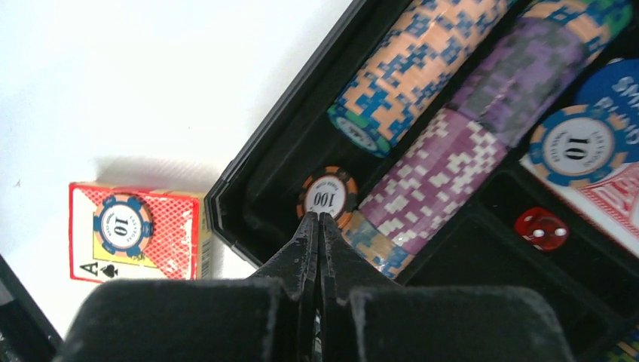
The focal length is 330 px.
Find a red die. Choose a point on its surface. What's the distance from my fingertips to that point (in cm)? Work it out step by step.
Where the fingertips would meet: pixel (318, 218), depth ≈ 14.9 cm
Red die: pixel (542, 228), depth ≈ 17.1 cm
Ahead = object depth - fingertip depth = 17.1 - 14.9 = 2.2 cm
Right of the fingertips ≈ 11.8 cm
Down from the fingertips ≈ 0.8 cm
Straight-line distance = √(ahead² + right² + down²) = √(2.2² + 11.8² + 0.8²) = 12.0 cm
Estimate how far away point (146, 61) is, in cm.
21.3
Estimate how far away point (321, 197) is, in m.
0.181
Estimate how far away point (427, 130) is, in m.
0.163
